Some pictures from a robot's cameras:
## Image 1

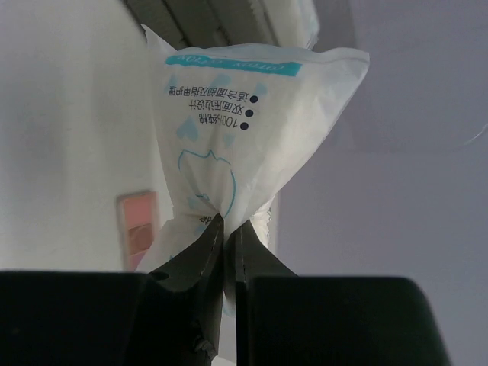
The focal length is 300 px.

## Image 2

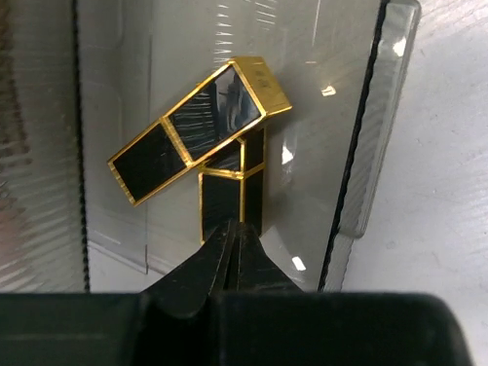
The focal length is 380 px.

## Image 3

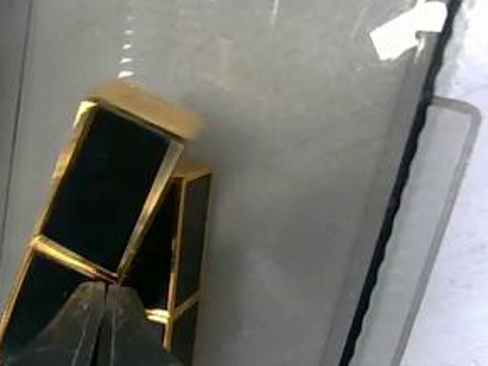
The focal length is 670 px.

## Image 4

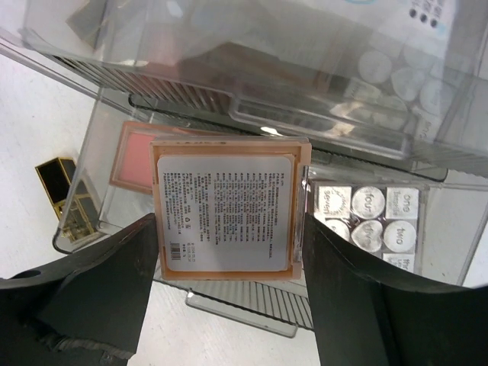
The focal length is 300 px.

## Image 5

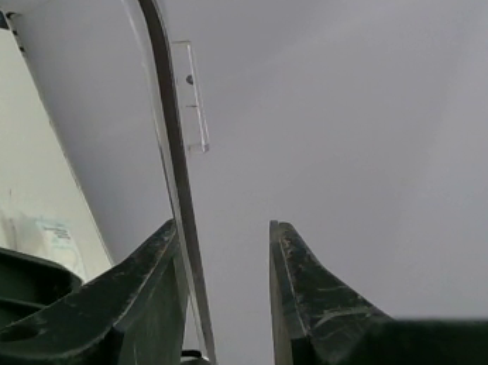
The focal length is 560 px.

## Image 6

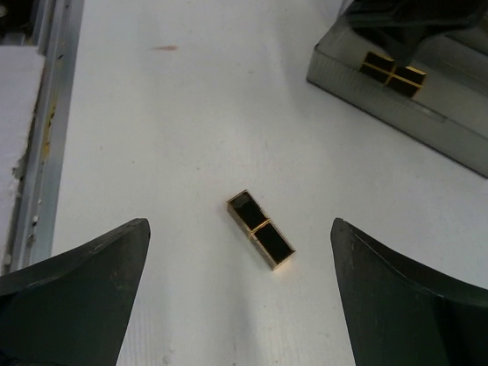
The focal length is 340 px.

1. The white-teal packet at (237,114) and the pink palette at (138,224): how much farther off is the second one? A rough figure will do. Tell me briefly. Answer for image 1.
It's 21 cm deeper.
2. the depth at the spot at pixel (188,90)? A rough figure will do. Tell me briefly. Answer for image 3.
It's 19 cm away.
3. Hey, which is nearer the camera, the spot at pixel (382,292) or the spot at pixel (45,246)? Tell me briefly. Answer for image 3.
The spot at pixel (45,246) is in front.
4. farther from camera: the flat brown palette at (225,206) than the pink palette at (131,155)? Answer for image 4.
no
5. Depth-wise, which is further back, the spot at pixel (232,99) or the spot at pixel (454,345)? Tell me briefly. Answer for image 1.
The spot at pixel (454,345) is deeper.
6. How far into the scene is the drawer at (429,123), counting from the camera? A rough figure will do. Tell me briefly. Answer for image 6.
Depth: 36 cm.
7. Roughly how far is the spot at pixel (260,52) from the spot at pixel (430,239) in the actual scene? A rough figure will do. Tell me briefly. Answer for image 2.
11 cm
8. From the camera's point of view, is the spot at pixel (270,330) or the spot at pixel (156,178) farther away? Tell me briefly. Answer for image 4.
The spot at pixel (270,330) is further.
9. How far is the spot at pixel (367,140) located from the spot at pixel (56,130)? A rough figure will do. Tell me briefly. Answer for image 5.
About 51 cm, straight-line.
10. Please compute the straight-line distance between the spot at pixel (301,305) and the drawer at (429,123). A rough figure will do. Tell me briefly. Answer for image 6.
Estimated: 23 cm.
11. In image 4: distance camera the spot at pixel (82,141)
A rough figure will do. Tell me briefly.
That's 27 cm.
